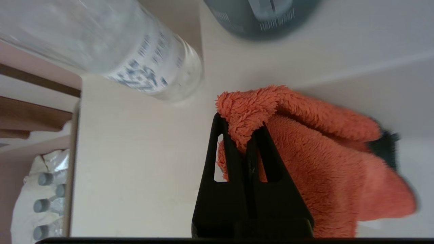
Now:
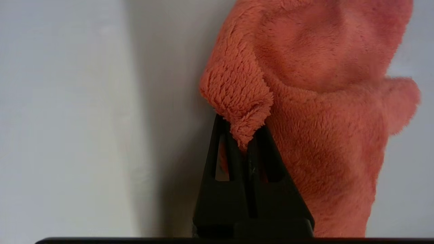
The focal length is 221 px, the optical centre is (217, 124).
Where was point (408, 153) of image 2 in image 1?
out of view
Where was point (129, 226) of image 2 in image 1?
out of view
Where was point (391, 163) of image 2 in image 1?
out of view
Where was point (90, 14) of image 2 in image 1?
[182, 195]
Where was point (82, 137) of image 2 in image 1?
out of view
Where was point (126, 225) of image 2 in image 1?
out of view
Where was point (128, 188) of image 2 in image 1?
out of view
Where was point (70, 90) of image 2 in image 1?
out of view
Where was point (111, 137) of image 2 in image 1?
out of view
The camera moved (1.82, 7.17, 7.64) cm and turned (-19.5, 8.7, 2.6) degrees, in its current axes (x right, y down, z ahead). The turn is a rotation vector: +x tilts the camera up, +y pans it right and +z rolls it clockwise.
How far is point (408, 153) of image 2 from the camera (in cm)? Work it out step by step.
Match in image 1: out of view, so can't triangulate
Depth: about 15.3 cm
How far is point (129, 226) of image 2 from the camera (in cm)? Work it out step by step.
Match in image 1: out of view, so can't triangulate
Depth: about 15.7 cm
